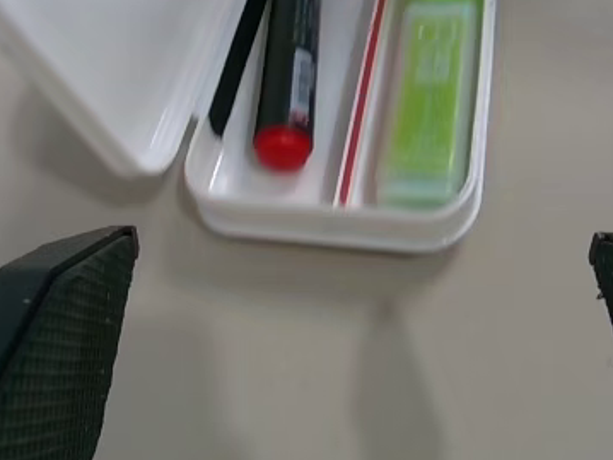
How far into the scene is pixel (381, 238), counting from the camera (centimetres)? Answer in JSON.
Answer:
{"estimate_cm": 18.7}
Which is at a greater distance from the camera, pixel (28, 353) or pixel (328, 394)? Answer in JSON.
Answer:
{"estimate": "pixel (328, 394)"}
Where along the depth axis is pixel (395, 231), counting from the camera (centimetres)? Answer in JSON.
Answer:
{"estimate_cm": 18.4}
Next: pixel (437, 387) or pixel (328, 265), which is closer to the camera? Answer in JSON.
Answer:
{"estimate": "pixel (437, 387)"}
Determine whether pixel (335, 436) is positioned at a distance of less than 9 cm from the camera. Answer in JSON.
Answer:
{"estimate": false}
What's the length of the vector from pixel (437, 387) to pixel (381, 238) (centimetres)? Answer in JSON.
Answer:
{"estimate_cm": 4.3}
